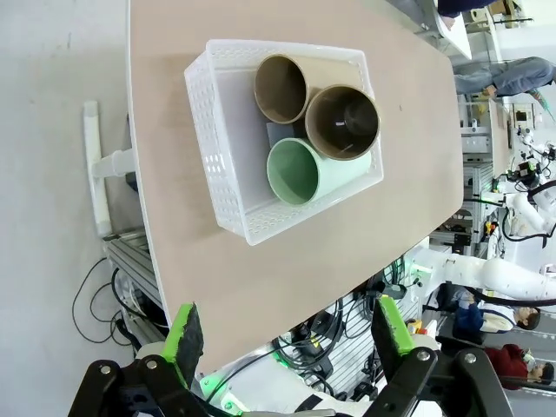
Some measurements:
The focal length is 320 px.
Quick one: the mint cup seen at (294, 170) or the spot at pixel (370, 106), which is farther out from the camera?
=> The mint cup seen at (294, 170).
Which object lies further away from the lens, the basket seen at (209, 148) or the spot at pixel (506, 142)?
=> The spot at pixel (506, 142).
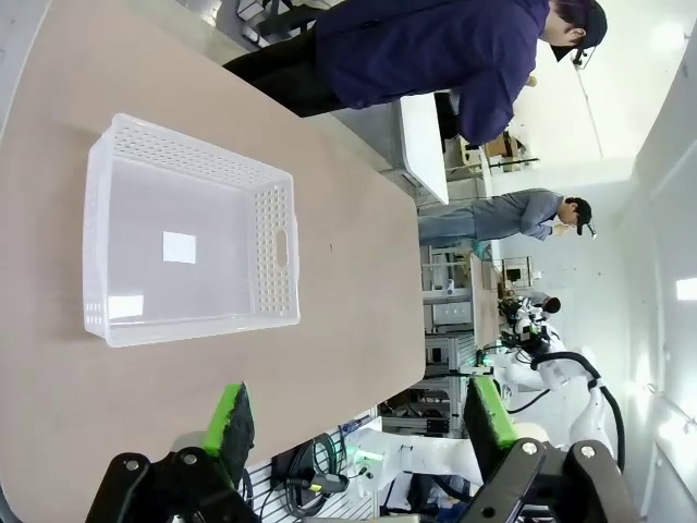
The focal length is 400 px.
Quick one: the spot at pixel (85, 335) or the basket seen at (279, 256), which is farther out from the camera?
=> The basket seen at (279, 256).
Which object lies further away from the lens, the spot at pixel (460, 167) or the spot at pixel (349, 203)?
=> The spot at pixel (460, 167).
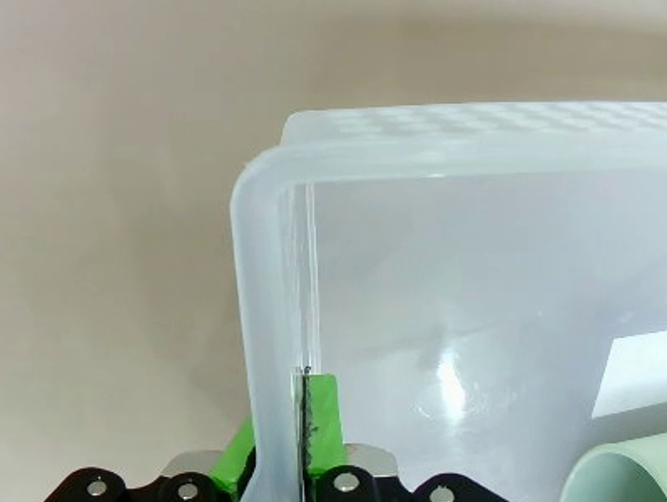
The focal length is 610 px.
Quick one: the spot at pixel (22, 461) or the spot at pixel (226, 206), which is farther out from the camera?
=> The spot at pixel (22, 461).
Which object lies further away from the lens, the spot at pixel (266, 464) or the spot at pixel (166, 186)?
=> The spot at pixel (166, 186).
